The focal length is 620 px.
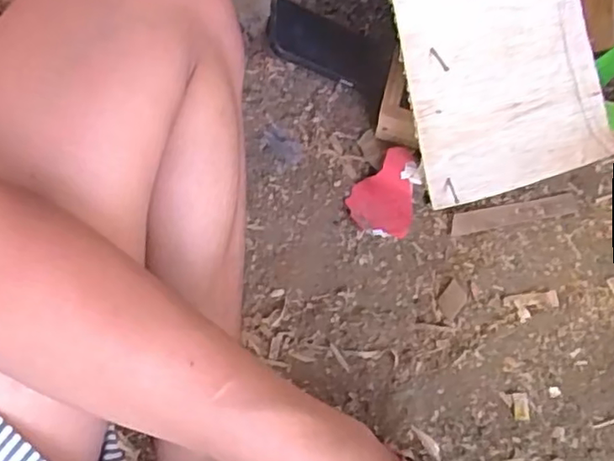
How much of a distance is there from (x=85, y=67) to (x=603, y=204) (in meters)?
0.54

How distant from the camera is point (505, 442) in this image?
0.53 metres

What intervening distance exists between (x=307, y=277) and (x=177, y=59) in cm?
31.1

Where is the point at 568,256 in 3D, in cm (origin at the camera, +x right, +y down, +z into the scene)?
(26.1, 2.6, 61.5)

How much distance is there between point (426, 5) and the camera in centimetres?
47.3

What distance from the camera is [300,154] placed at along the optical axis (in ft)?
2.24

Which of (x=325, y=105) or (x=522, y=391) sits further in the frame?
(x=325, y=105)

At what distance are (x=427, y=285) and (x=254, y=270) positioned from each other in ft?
0.57

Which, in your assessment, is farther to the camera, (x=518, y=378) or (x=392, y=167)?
(x=392, y=167)

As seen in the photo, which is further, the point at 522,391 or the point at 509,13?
the point at 522,391

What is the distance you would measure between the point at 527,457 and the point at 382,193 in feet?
0.93

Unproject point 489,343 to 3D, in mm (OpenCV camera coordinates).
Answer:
(169, 105, 572)

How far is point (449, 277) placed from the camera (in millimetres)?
610

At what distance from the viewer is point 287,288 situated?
61.1cm

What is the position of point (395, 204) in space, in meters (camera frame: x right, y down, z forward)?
(0.092, -0.027, 0.640)

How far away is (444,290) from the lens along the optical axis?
601 millimetres

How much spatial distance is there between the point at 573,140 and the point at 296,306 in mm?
318

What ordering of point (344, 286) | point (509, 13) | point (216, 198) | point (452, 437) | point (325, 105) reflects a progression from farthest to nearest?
point (325, 105) > point (344, 286) > point (452, 437) > point (509, 13) > point (216, 198)

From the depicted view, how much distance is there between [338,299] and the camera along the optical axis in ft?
1.99

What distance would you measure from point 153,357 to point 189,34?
194 mm

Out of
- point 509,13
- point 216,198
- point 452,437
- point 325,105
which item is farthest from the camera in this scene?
point 325,105

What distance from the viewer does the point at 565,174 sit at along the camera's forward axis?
2.175 feet

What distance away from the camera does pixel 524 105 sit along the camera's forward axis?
0.56 metres
